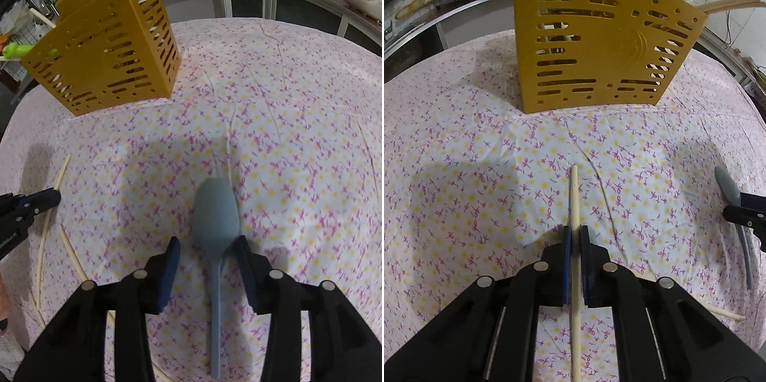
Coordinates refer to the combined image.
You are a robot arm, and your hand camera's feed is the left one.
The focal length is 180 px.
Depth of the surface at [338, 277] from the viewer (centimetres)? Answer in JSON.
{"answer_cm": 9.3}
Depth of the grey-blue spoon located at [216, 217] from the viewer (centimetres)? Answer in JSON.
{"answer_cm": 11.9}
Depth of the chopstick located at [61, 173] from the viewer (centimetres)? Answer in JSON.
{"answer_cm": 17.8}
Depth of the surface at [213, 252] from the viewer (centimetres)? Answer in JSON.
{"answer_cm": 11.6}
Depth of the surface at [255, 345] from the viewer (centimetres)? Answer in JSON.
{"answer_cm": 9.4}
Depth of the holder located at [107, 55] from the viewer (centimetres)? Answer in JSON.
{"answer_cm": 11.5}
